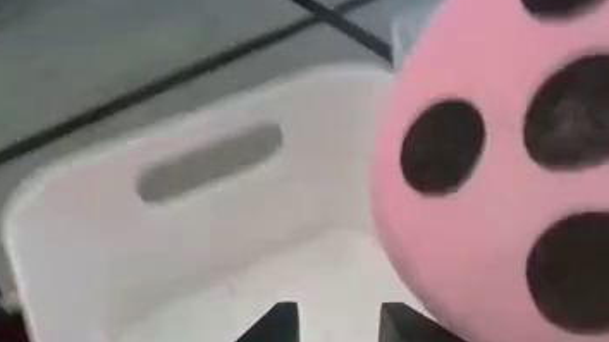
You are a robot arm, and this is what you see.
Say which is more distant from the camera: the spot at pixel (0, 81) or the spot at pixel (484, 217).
The spot at pixel (0, 81)

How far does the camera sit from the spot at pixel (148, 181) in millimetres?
Roughly 200 millimetres

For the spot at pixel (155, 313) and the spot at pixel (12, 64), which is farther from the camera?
The spot at pixel (12, 64)

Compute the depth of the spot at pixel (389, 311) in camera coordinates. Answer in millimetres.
Roughly 99 millimetres

